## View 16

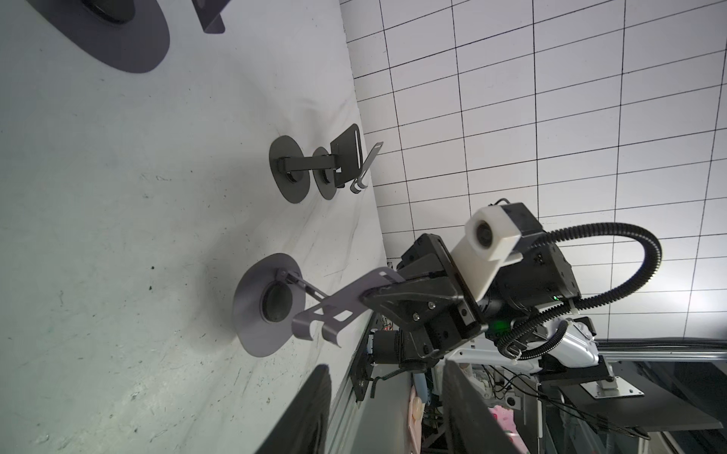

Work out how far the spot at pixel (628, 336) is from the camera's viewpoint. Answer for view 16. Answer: approximately 70.0 cm
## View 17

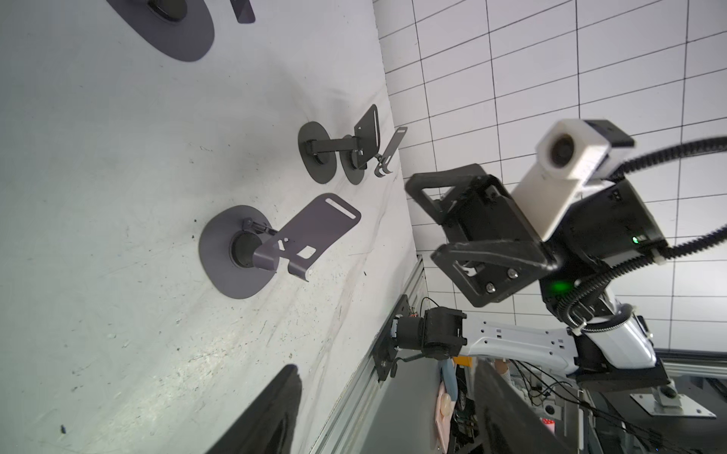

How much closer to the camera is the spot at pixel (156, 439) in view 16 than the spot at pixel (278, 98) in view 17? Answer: 15.2 cm
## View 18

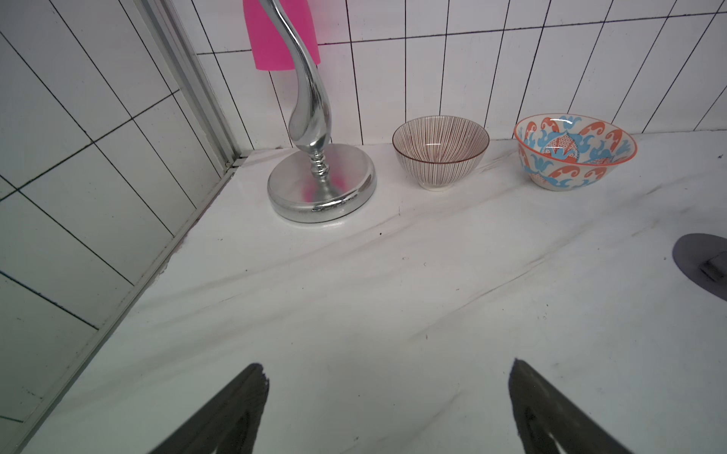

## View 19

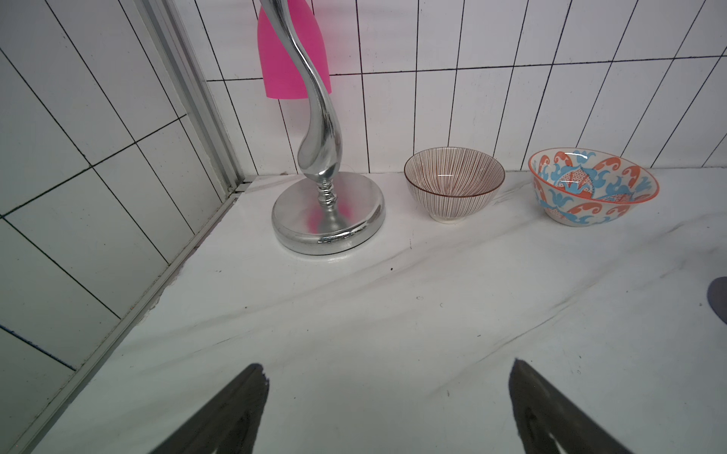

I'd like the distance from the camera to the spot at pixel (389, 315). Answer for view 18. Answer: approximately 21.6 cm
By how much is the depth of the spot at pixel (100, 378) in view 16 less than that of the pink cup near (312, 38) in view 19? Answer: 16.4 cm
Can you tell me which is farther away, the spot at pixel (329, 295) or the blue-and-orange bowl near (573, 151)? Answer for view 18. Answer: the blue-and-orange bowl near (573, 151)
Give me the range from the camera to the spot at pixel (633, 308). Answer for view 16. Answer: approximately 67.9 cm
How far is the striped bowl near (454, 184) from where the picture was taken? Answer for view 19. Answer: approximately 33.7 cm
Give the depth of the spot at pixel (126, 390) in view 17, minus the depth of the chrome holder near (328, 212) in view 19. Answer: -14.3 cm
